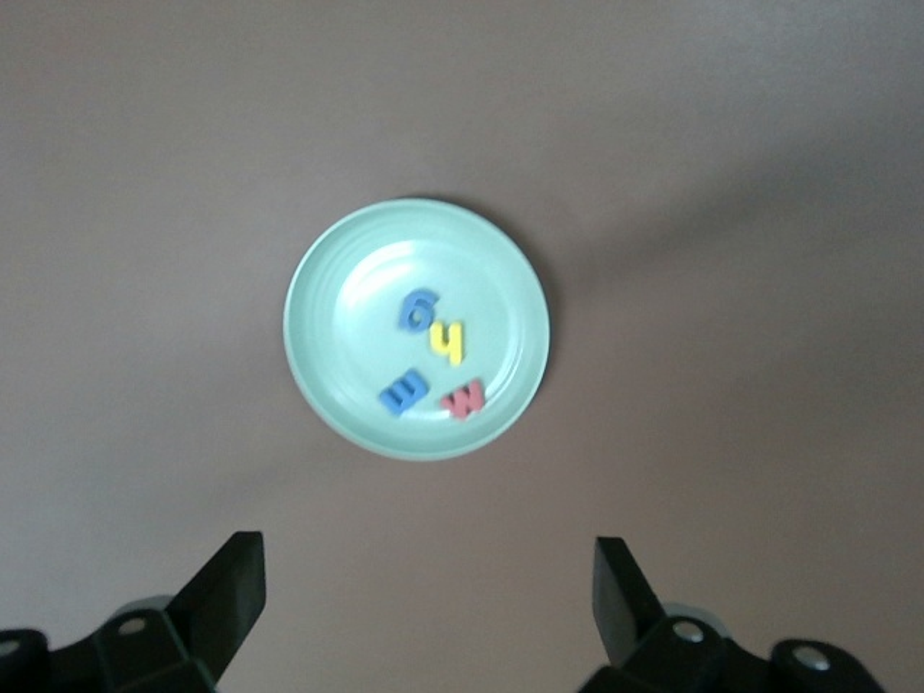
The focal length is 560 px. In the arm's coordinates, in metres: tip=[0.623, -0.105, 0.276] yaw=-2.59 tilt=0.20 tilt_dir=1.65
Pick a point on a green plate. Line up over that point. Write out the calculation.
Green plate: at (325, 361)
Spot straight below the gripper: (485, 338)
Gap right in the image ~ -0.127 m
Gap up in the image ~ -0.018 m
Image right, in the arm's axes = (cos(yaw), sin(yaw)) = (cos(-2.59), sin(-2.59)) = (-0.852, -0.524)
Image up, in the arm's axes = (-sin(yaw), cos(yaw)) = (0.524, -0.852)
Move = gap right * image right + gap up * image up = -0.127 * (-0.852, -0.524) + (-0.018) * (0.524, -0.852) = (0.099, 0.082) m
New position = tip + move = (0.623, -0.105) + (0.099, 0.082) = (0.722, -0.023) m
Length of the move = sqrt(0.099**2 + 0.082**2) = 0.129 m
Lined up before moving (within 0.02 m)? 0.129 >= 0.02, so no
